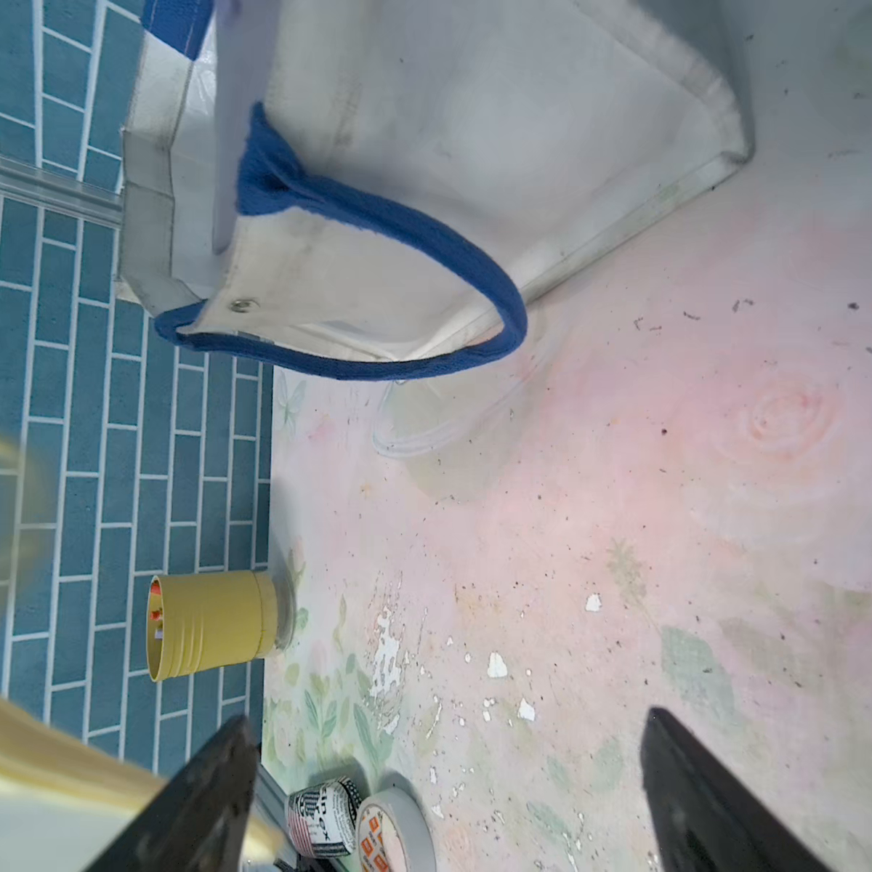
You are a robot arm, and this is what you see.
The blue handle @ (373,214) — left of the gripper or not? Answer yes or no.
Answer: Yes.
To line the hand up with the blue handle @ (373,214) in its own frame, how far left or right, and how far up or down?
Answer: Left by 2.4 cm; up by 8.0 cm.
